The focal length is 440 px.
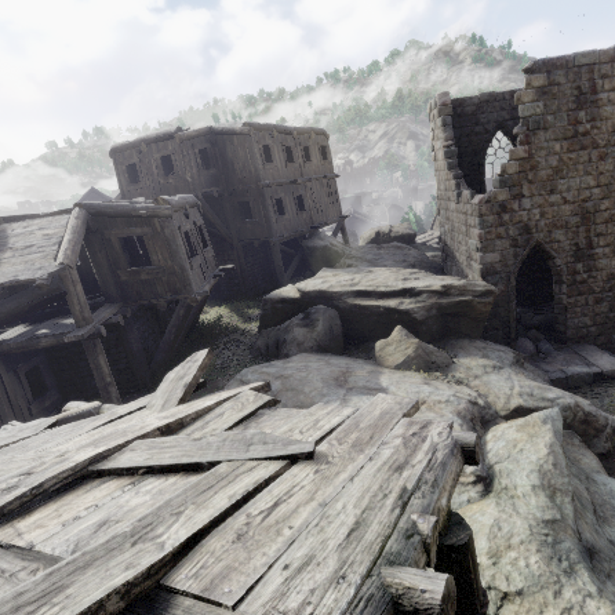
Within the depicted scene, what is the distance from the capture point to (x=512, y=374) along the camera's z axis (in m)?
11.6

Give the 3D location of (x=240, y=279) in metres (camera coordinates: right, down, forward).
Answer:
(-3.58, -1.51, 24.75)

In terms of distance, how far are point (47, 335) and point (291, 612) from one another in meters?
11.9

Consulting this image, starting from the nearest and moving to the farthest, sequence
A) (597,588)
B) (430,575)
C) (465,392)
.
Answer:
(430,575) → (597,588) → (465,392)

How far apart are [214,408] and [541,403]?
325 inches

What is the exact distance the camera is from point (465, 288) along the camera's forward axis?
14.0 meters

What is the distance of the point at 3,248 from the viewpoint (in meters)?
12.5

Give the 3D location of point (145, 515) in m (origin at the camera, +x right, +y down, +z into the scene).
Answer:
(-0.99, 1.29, 2.81)

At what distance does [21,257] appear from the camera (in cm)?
1207

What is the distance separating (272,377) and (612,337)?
1303 cm

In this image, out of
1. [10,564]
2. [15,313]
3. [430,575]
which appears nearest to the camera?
[430,575]

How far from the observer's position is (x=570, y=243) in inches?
580

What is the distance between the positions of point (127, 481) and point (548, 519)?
5.77 metres

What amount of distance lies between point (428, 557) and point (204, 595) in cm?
128

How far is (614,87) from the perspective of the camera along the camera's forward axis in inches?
529

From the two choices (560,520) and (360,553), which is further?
(560,520)

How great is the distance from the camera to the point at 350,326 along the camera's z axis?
15439 millimetres

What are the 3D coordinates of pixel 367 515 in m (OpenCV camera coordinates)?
(0.38, 1.28, 2.66)

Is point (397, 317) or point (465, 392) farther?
point (397, 317)

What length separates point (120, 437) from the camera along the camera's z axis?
4.14 metres

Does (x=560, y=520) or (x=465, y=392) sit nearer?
(x=560, y=520)

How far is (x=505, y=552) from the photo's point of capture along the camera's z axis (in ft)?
18.5

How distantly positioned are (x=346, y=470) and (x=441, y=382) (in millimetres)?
8425
